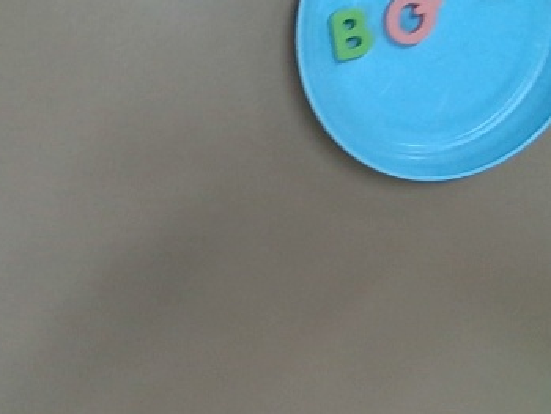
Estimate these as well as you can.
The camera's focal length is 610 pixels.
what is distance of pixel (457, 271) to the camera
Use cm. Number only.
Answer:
48.8
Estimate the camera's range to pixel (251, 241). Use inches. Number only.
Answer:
17.8
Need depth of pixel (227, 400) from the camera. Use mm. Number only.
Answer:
486
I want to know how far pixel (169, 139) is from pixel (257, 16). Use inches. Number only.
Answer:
3.9
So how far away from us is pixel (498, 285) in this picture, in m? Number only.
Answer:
0.498
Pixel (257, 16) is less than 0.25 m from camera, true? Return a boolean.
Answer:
false
